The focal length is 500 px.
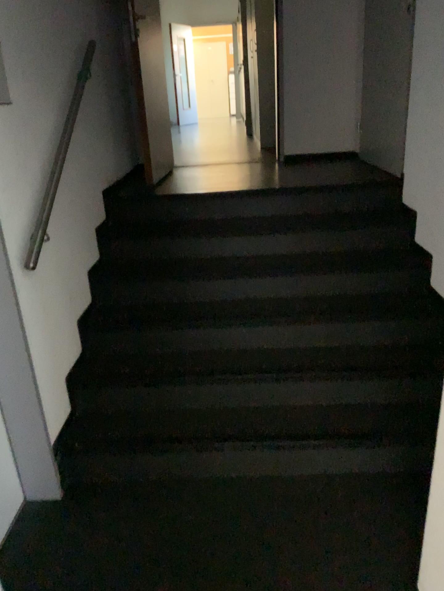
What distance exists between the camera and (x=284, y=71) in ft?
12.9

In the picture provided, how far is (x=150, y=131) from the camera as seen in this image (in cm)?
374

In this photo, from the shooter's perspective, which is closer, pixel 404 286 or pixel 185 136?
pixel 404 286

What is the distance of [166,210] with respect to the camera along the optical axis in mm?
3133

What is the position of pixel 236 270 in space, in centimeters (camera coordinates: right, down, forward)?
(8, -11, 281)

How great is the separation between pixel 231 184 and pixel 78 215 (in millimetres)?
1182

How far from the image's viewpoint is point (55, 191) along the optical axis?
2252mm

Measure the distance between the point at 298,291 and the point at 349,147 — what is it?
78.5 inches

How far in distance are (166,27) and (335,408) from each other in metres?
3.13

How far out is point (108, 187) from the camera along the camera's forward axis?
3.30 m

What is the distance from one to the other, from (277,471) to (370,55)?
2.84 meters

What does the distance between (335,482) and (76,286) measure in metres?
1.55

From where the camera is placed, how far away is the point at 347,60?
3.92 m

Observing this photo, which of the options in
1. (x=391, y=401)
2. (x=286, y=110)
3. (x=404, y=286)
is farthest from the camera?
(x=286, y=110)

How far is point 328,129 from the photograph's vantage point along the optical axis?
4109 mm

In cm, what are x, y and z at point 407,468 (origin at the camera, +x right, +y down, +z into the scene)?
(79, 76, 210)

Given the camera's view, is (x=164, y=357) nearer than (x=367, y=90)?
Yes

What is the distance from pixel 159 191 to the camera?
3475mm

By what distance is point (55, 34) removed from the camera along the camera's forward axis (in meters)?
2.33

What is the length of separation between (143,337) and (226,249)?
721 mm

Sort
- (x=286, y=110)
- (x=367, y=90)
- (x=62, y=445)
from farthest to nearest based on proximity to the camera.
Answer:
(x=286, y=110), (x=367, y=90), (x=62, y=445)

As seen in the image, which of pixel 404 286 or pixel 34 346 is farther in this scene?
pixel 404 286

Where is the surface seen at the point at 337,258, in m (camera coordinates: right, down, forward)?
(0.66, -0.17, 2.80)
